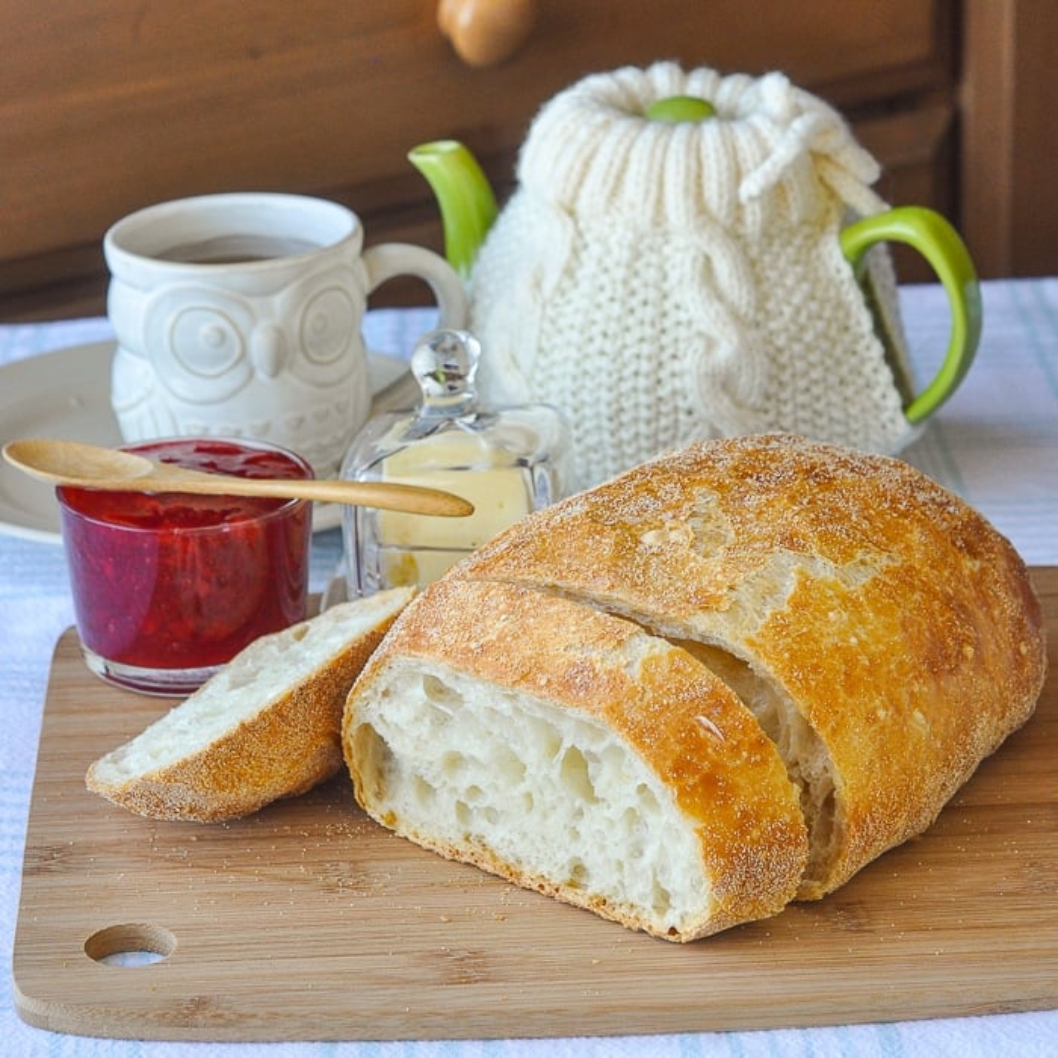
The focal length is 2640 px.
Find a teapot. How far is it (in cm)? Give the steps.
Location: (699, 271)
Endpoints: (440, 212), (980, 334)
Size in pixels = sqrt((980 - 440)^2 + (334 - 212)^2) = 554 px
Physical size: about 20.3 cm
Depth = focal length * physical size / size in pixels = 2640 * 20.3 / 554 = 96.7 cm
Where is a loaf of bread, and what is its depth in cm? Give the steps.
Location: (700, 683)
Endpoints: (349, 768), (1039, 605)
Size in pixels = sqrt((1039 - 349)^2 + (768 - 605)^2) = 709 px
Physical size: about 20.7 cm
Depth = focal length * physical size / size in pixels = 2640 * 20.7 / 709 = 77.1 cm
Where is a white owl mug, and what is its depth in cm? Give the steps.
Location: (251, 319)
Endpoints: (115, 328), (466, 304)
Size in pixels = sqrt((466 - 115)^2 + (328 - 304)^2) = 352 px
Physical size: about 12.9 cm
Depth = focal length * physical size / size in pixels = 2640 * 12.9 / 352 = 96.8 cm
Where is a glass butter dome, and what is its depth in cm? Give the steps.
Location: (448, 463)
Endpoints: (351, 596), (520, 405)
Size in pixels = sqrt((520 - 351)^2 + (596 - 405)^2) = 255 px
Physical size: about 8.7 cm
Depth = focal length * physical size / size in pixels = 2640 * 8.7 / 255 = 90.1 cm
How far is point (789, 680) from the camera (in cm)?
75.0
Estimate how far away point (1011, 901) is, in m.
0.759
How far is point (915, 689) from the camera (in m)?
0.776
